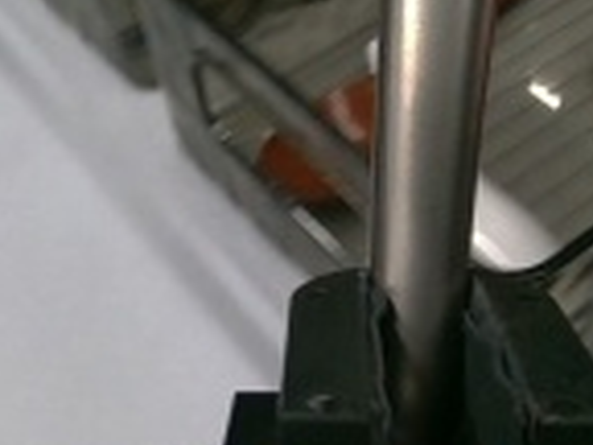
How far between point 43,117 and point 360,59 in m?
0.113

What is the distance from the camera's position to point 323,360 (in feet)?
0.257

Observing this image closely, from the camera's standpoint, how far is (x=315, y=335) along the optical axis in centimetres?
8.2

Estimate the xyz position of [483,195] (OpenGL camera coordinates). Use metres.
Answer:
(0.056, 0.008, -0.265)

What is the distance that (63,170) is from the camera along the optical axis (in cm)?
30.1

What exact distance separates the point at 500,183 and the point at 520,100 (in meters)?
0.038

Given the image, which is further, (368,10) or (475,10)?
(368,10)

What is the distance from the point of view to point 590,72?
306 mm

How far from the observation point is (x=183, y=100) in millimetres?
268

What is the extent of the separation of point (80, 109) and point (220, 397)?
0.424ft

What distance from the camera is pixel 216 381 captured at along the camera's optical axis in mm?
244

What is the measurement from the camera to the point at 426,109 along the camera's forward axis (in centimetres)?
8.4

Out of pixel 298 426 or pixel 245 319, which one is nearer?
pixel 298 426

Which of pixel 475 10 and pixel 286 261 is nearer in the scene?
pixel 475 10

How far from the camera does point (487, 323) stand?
84mm

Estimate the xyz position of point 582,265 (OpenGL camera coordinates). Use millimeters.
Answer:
(57, -9, -176)

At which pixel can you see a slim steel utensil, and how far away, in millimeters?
(438, 47), 83 millimeters

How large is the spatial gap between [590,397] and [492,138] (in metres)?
0.227
